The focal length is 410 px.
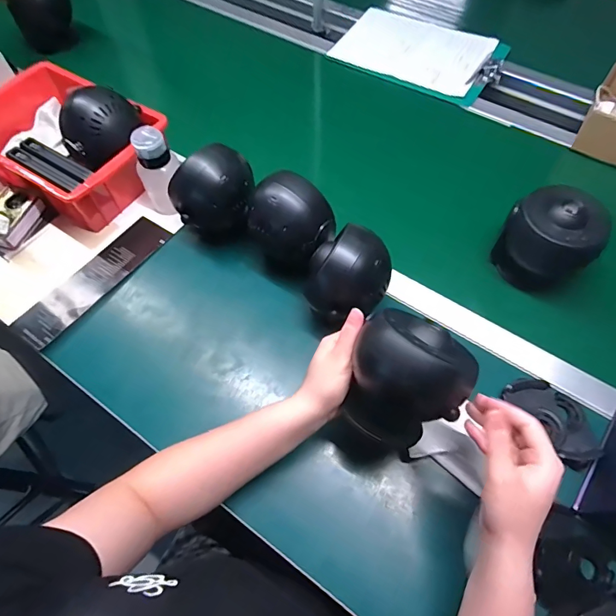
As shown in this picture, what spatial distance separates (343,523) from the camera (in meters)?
0.439

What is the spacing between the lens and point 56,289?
0.581 meters

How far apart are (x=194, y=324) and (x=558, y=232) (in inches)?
18.90

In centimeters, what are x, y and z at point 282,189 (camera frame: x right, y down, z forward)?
(-3.2, -14.5, 51.4)

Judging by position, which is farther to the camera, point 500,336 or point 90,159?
point 500,336

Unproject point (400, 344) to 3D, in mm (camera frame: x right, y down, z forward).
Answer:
(81, 33, 358)

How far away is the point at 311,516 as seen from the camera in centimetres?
44.4

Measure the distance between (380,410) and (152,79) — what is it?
1.556 m

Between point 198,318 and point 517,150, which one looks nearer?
point 198,318

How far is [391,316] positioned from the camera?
381mm

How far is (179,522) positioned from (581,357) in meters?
1.035

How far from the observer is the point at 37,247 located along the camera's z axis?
24.43 inches

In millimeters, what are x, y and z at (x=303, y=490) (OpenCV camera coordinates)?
(-6, 208, 452)

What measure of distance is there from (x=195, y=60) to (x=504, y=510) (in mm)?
1672

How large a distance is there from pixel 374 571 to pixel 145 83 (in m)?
1.672

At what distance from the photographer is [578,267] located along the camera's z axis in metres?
0.526

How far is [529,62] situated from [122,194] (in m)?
1.129

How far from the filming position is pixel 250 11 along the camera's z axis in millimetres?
1418

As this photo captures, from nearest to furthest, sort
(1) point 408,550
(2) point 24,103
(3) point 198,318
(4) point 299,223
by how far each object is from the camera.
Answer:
(1) point 408,550
(4) point 299,223
(3) point 198,318
(2) point 24,103

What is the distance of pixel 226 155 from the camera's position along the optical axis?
571mm

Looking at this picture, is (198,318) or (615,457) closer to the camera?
(615,457)

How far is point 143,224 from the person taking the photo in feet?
2.115

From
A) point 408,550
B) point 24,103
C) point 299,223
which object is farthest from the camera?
point 24,103
